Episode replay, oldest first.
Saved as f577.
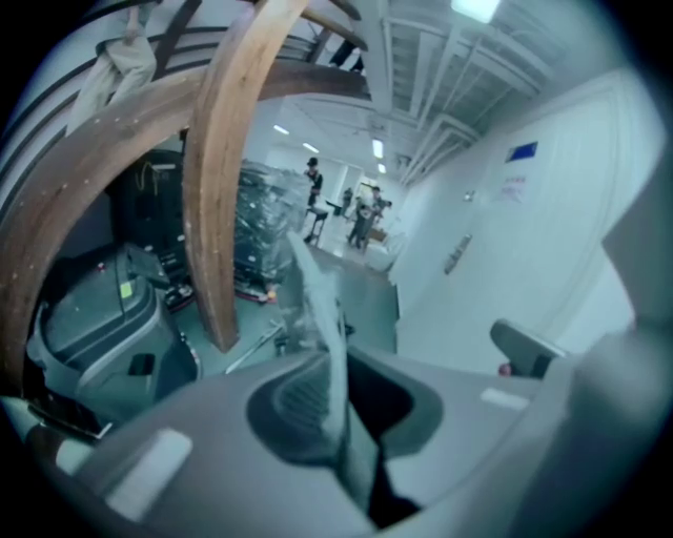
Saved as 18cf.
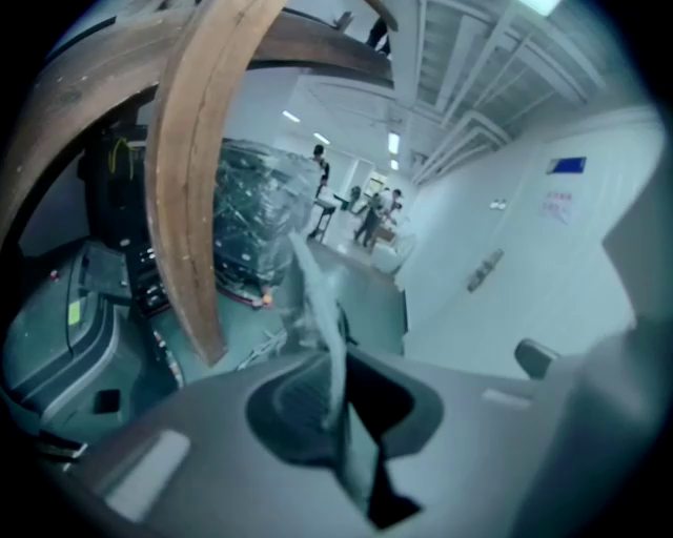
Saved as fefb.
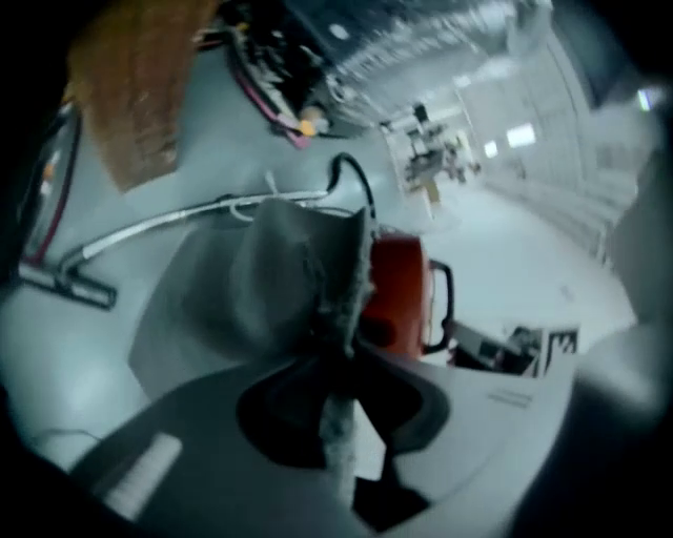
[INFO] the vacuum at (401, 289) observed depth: 0.5 ft
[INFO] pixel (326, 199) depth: 2.2 ft
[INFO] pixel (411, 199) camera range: 7.9 ft
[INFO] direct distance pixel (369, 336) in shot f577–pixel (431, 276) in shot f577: 2.6 ft
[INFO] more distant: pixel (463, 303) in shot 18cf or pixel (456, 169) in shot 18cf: pixel (456, 169) in shot 18cf
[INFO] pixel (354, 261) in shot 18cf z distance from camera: 8.2 ft
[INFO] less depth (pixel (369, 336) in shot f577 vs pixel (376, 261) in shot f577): pixel (369, 336) in shot f577
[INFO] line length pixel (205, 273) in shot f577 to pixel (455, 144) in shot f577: 9.0 ft
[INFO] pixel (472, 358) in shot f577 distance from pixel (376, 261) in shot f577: 9.3 ft
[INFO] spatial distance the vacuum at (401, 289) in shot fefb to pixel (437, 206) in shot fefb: 11.8 ft
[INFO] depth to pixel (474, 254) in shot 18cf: 3.2 ft
